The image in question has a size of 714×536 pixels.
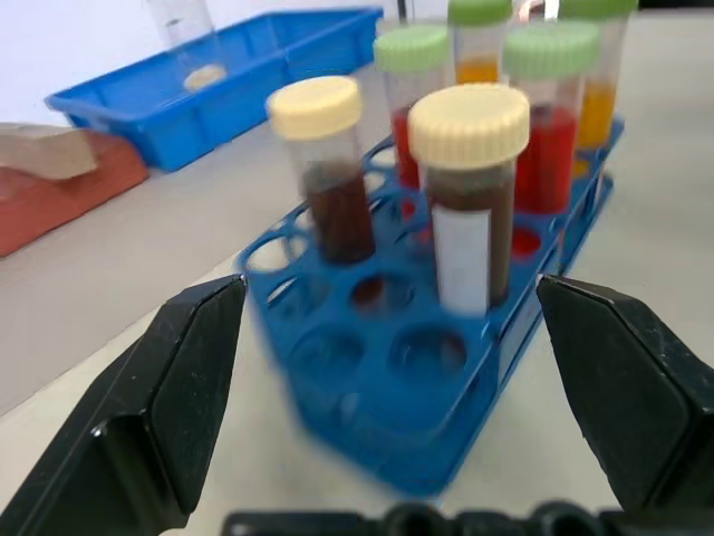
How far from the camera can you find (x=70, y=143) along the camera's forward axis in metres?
0.37

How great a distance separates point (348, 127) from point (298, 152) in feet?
0.07

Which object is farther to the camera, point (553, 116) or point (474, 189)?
point (553, 116)

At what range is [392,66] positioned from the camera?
0.19 metres

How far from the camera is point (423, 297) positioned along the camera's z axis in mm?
161

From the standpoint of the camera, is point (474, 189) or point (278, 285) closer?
point (474, 189)

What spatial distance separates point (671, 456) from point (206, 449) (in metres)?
0.07

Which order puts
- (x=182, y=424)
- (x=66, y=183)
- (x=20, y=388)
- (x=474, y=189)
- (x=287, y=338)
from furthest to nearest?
(x=66, y=183) > (x=20, y=388) > (x=287, y=338) > (x=474, y=189) > (x=182, y=424)

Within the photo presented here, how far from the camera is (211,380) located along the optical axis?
7.9 cm

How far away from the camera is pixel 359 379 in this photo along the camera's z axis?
140mm

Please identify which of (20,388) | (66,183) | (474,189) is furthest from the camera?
(66,183)

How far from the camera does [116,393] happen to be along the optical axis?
2.38 inches

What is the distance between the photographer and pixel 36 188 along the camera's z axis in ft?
1.22

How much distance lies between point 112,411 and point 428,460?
12.0cm

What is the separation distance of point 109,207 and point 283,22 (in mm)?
413

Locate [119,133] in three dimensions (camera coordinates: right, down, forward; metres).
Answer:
(-0.229, -0.131, 0.423)

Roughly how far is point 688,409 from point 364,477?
0.427 feet

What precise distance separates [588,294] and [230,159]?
419 millimetres

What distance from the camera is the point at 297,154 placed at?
0.16 meters

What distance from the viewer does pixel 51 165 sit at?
36.9 centimetres

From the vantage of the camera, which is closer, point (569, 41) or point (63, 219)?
point (569, 41)

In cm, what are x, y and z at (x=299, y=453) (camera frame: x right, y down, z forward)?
(-2.3, 7.5, 17.7)

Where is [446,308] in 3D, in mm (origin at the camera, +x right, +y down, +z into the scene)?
(31, 14, 154)
